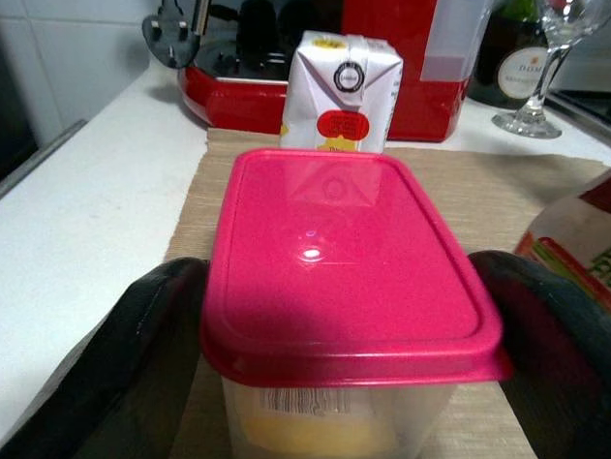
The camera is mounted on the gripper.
What distance separates the surface at [441, 251] from the camera? Reply in plain English. Roughly 98 mm from the viewpoint.
If you measured straight from the surface at [75, 60] to the surface at [349, 191] with a ruler, what would you get? Reply in plain English. Estimated: 528 mm.
in the picture how much farther away the surface at [75, 60] is than the surface at [349, 191]
Reply in plain English. Depth difference is 377 mm.
Camera distance of the surface at [590, 259]? Reply in plain English. The depth is 127 mm.
